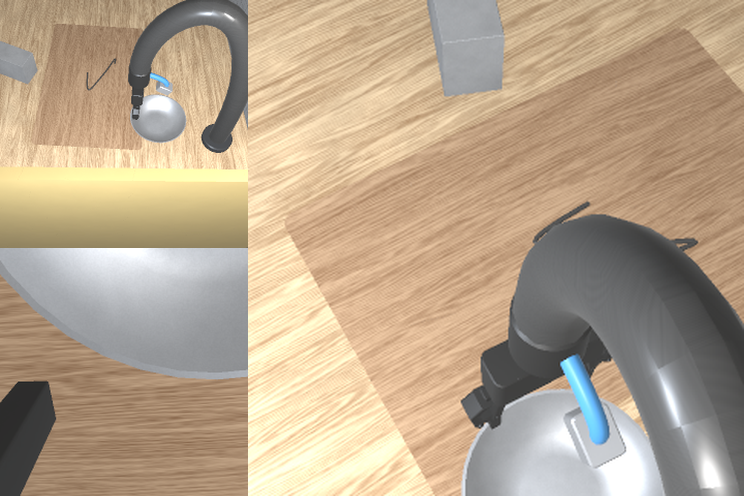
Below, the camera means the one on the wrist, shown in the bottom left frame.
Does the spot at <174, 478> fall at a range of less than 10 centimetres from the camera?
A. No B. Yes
A.
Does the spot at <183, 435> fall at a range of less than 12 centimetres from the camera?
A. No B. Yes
A.
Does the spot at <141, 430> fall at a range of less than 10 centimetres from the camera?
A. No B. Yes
A.
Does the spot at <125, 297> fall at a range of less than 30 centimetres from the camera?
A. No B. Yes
B.
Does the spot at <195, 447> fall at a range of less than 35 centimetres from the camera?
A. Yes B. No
A.
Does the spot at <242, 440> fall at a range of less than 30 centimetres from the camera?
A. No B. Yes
B.
